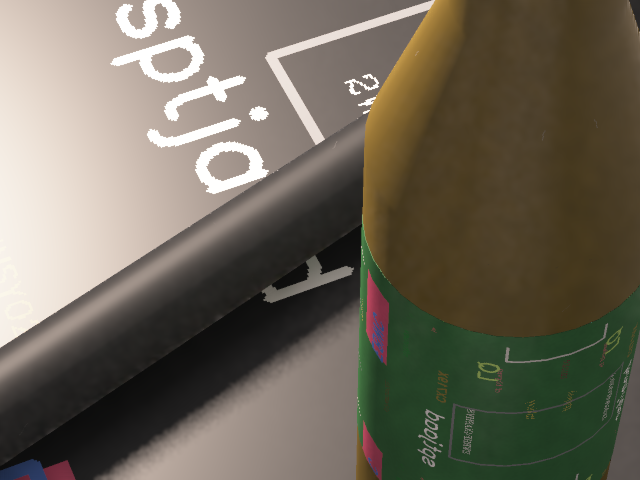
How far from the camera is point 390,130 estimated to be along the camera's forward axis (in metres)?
0.365

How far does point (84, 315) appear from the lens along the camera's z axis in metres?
0.491

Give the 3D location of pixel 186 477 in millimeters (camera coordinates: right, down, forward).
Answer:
(-34, 60, 491)

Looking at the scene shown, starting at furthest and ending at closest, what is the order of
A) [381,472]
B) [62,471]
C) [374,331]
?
[62,471] > [381,472] > [374,331]

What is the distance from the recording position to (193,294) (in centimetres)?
49.9

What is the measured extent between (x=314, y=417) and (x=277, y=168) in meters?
0.085

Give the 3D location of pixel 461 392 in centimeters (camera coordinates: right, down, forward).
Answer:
(2.9, 3.1, 39.5)

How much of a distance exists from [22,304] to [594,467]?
171 mm

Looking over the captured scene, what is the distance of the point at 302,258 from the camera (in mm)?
519

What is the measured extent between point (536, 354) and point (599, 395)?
3.0cm

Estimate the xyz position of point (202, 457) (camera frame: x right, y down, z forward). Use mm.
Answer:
(-30, 55, 494)

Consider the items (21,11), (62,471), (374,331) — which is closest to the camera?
(374,331)

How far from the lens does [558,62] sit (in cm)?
33.7

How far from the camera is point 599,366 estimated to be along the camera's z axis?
39.5 centimetres

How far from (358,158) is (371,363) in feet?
0.387

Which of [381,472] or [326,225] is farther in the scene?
[326,225]

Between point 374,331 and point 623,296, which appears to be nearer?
point 623,296

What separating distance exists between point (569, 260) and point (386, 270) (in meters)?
0.041

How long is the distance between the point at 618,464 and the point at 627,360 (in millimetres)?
91

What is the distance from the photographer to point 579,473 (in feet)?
1.403

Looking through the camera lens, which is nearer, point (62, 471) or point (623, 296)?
point (623, 296)

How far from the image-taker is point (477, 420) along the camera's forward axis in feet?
1.315

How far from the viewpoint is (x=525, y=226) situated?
354 mm
